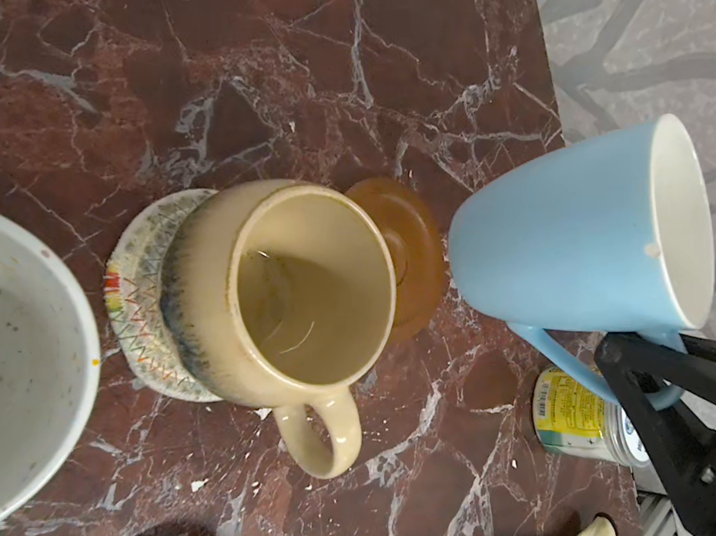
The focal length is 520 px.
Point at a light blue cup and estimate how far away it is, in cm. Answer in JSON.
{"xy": [580, 243], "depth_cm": 20.6}
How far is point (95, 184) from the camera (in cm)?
25.4
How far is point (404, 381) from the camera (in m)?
0.380
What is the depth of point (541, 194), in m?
0.222
